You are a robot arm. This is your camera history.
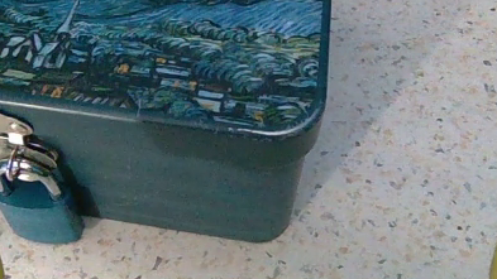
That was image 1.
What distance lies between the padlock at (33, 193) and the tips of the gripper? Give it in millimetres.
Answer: Around 92 millimetres.
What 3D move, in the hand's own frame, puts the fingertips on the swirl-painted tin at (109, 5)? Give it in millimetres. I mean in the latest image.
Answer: 39 millimetres left, 26 millimetres up, 70 millimetres forward.
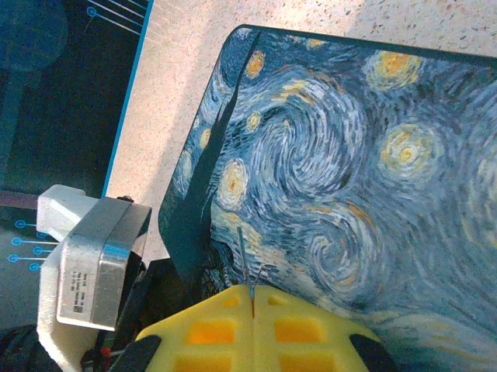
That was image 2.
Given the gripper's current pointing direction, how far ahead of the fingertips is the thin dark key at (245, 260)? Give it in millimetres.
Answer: Around 27 millimetres.
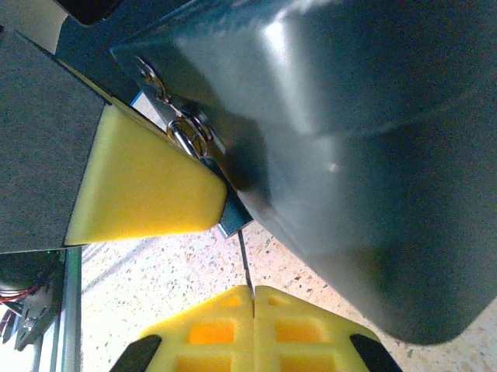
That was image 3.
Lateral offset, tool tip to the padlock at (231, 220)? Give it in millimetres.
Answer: 7 millimetres left.
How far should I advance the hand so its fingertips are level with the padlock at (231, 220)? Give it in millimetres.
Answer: Around 10 millimetres.
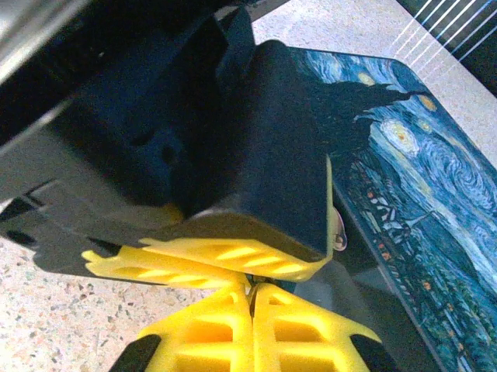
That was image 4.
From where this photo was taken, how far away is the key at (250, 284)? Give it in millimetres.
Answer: Around 87 millimetres.
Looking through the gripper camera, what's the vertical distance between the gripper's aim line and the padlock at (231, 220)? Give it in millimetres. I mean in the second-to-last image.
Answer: 23 millimetres up.
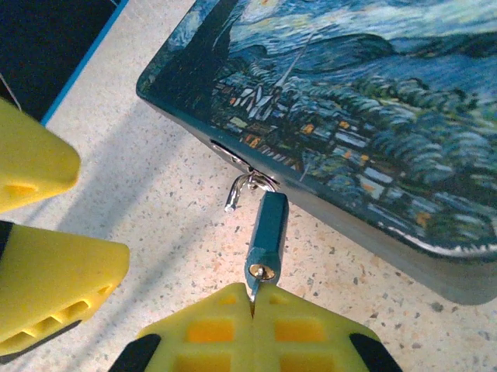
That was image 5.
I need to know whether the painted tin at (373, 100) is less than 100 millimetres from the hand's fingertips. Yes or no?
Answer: Yes.
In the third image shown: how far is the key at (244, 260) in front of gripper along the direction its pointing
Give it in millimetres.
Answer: Around 69 millimetres.
